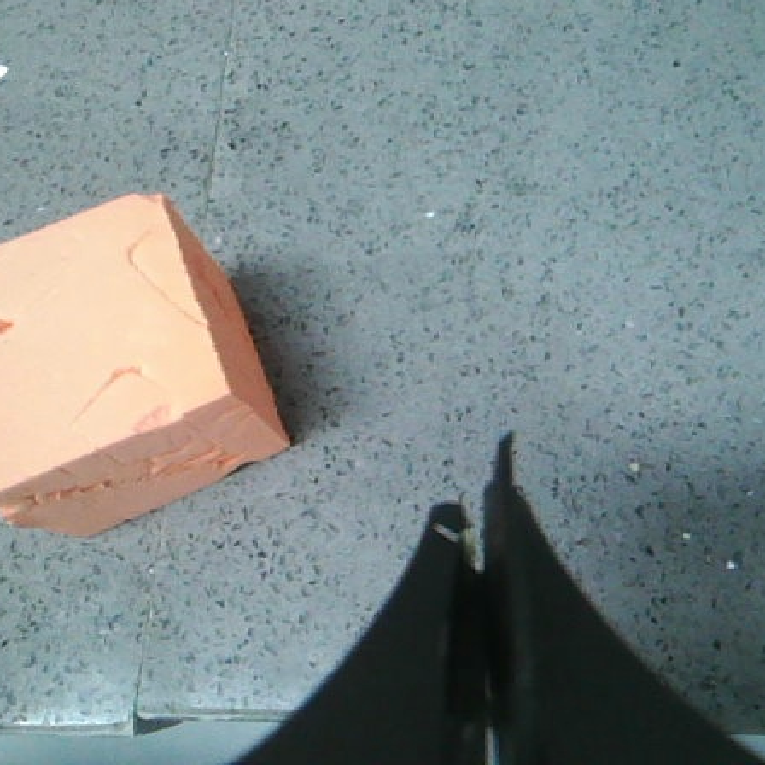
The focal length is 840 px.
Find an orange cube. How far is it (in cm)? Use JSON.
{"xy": [87, 362], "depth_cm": 19.5}
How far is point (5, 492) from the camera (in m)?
0.188
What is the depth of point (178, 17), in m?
0.303
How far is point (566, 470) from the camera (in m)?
0.242
